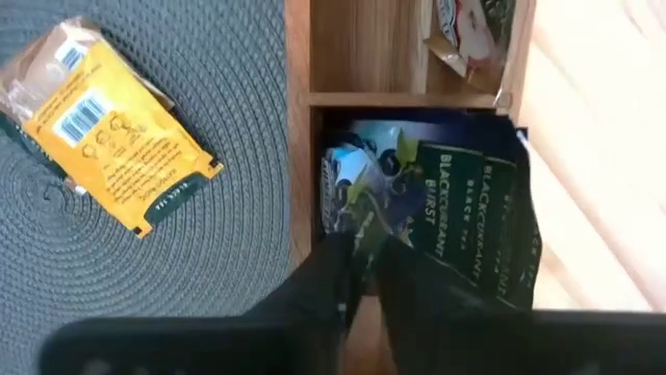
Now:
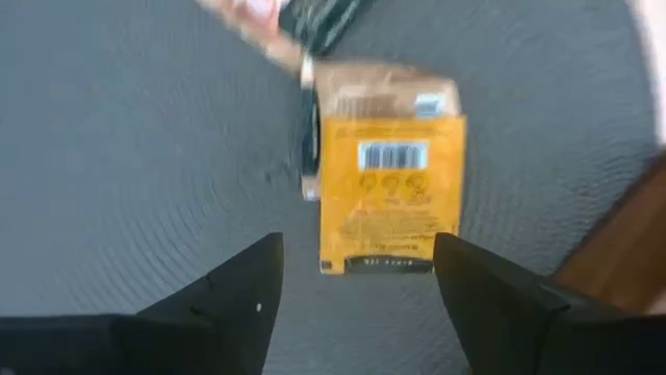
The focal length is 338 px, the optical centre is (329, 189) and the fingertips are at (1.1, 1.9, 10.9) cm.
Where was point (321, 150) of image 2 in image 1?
[47, 152]
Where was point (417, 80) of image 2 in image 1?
[43, 44]
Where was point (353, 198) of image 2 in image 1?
[96, 170]
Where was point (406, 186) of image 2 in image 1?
[115, 132]
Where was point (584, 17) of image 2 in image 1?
out of view
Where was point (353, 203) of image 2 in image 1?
[100, 174]
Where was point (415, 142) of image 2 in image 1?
[83, 92]
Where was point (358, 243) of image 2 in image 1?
[136, 198]
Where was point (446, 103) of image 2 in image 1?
[77, 41]
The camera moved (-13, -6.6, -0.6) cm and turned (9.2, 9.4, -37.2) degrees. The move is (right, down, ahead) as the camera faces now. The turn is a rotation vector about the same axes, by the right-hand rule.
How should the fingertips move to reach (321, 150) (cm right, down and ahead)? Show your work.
Match in image 1: (47, 152)
Lens distortion: small
With the camera's turn undone = (47, 152) rotated by (-9.2, -9.4, 37.2) degrees = (36, 4)
Disparity in x = 36 - 321 = -285 px
Pixels from centre = 36 - 329 = -293 px
Depth = (focal length * move right - pixels from centre * move ahead) / disparity = (338 * (-13) - (-293) * (-0.6)) / (-285) = (-4394 - 175.8) / (-285) = -4569.8 / (-285) = 16.0 cm
Right of the camera = (x - centre x) * depth / focal length = (321 - 329) * 16.0 / 338 = -0.4 cm
Down from the camera = (y - centre y) * depth / focal length = (150 - 189) * 16.0 / 338 = -1.8 cm
From the fingertips = (right, down, depth) - fingertips = (-0.4, -1.8, 16.0) - (1.1, 1.9, 10.9) = (-1.5, -3.7, 5.1) cm
Would the fingertips close on that exact spot? no
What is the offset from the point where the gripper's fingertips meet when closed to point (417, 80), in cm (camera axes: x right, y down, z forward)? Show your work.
Match in image 1: (43, 44)
Lens distortion: small
With the camera's turn undone = (43, 44) rotated by (-9.2, -9.4, 37.2) degrees = (116, -74)
Disparity in x = 116 - 417 = -301 px
Pixels from centre = 116 - 329 = -213 px
Depth = (focal length * move right - pixels from centre * move ahead) / disparity = (338 * (-13) - (-213) * (-0.6)) / (-301) = (-4394 - 127.8) / (-301) = -4521.8 / (-301) = 15.0 cm
Right of the camera = (x - centre x) * depth / focal length = (417 - 329) * 15.0 / 338 = 3.9 cm
Down from the camera = (y - centre y) * depth / focal length = (80 - 189) * 15.0 / 338 = -4.8 cm
From the fingertips = (right, down, depth) - fingertips = (3.9, -4.8, 15.0) - (1.1, 1.9, 10.9) = (2.8, -6.7, 4.1) cm
Would the fingertips close on that exact spot? no
